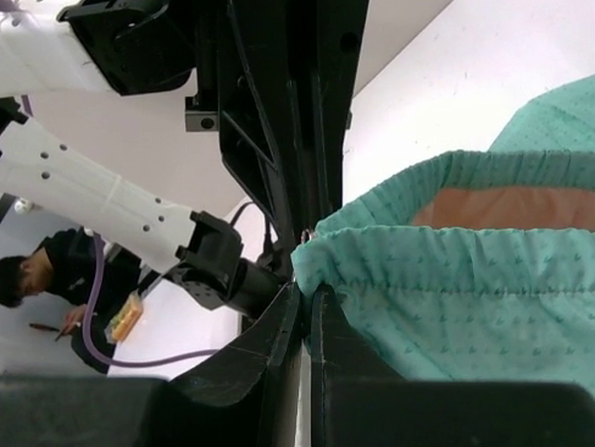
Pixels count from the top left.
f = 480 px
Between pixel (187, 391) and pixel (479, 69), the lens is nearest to pixel (187, 391).
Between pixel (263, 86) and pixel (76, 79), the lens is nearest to pixel (263, 86).
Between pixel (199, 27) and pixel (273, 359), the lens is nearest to pixel (273, 359).
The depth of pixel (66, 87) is 32.8 cm.
